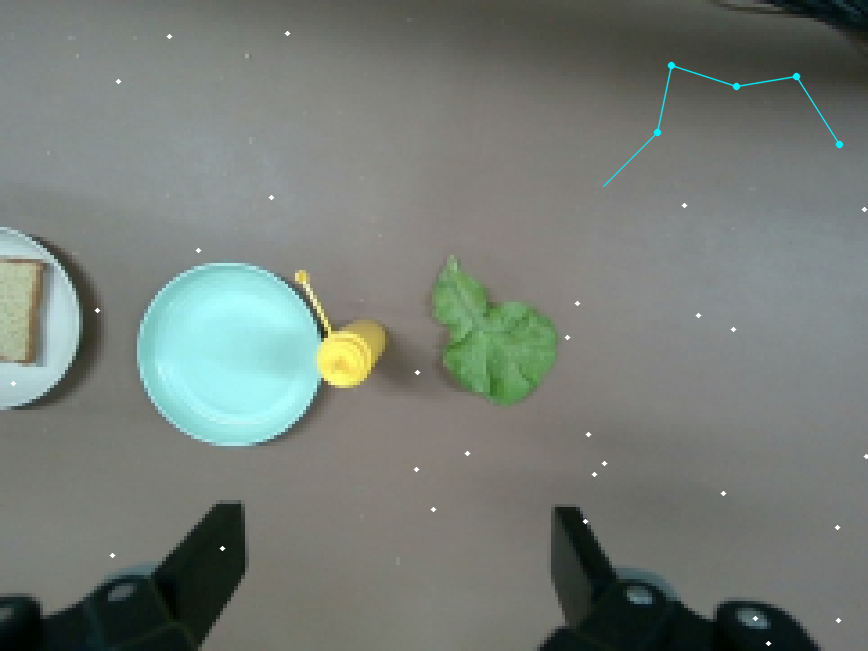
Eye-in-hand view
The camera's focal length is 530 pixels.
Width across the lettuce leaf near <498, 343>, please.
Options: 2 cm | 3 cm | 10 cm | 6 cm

10 cm

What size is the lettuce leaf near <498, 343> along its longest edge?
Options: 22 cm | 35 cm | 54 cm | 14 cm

14 cm

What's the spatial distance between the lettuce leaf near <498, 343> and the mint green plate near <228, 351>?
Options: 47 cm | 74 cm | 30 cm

30 cm

